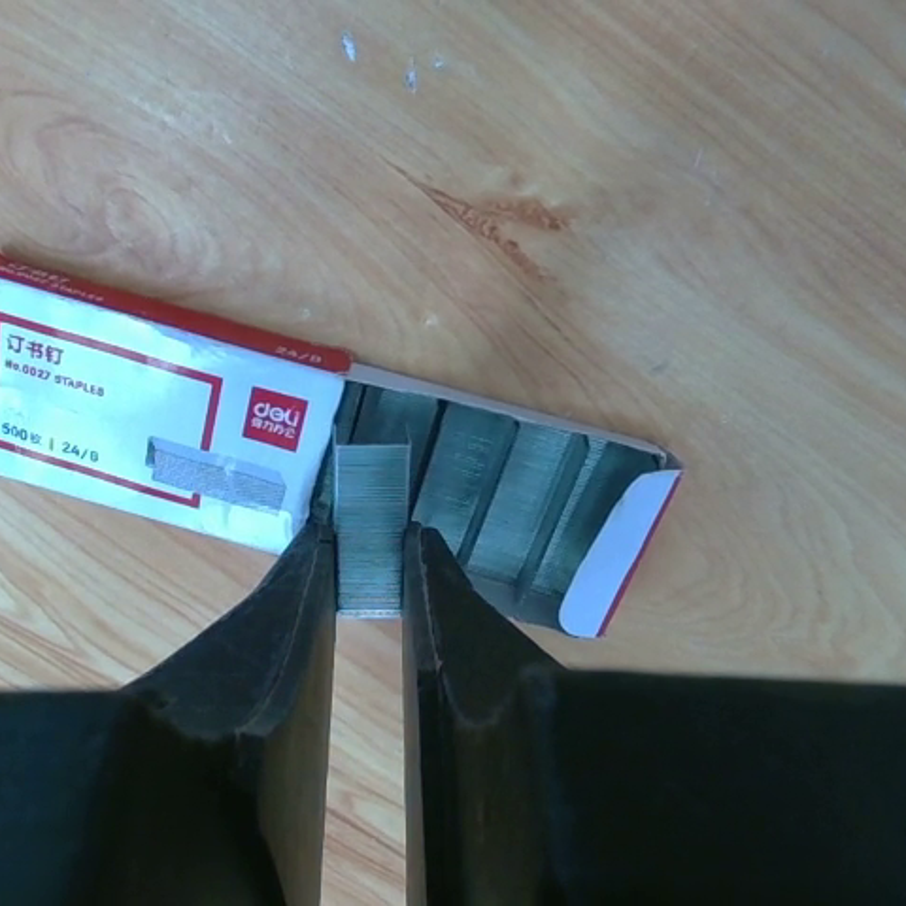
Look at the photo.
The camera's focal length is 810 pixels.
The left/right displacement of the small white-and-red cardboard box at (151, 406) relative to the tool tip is 3 centimeters left.
